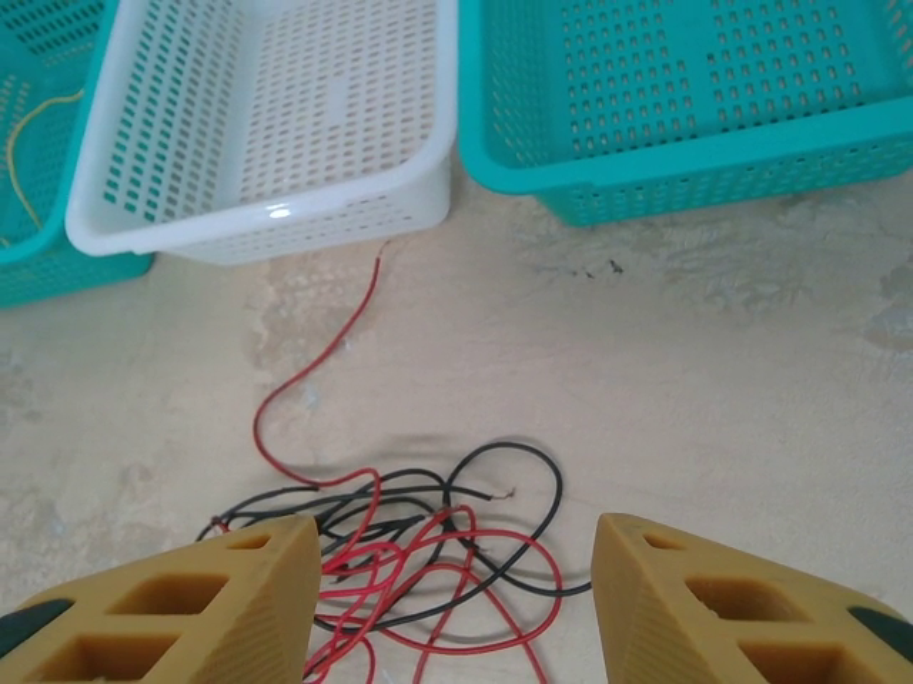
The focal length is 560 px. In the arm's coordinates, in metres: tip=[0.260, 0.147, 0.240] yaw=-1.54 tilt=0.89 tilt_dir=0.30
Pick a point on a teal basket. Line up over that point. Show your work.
Teal basket: at (616, 110)
Spot straight below the gripper: (595, 556)
Offset right in the image ≈ 0.041 m
Offset up in the image ≈ 0.277 m
Image right, in the arm's axes = (cos(yaw), sin(yaw)) = (cos(-1.54), sin(-1.54)) = (0.031, -1.000)
Image up, in the arm's axes = (-sin(yaw), cos(yaw)) = (1.000, 0.031)
Move = offset right × image right + offset up × image up = 0.041 × (0.031, -1.000) + 0.277 × (1.000, 0.031) = (0.278, -0.032) m
New position = tip + move = (0.260, 0.147) + (0.278, -0.032) = (0.538, 0.115) m
Length of the move = √(0.278² + (-0.032)²) = 0.280 m
Lined up to begin with (within 0.02 m)? 0.280 ≥ 0.02, so no
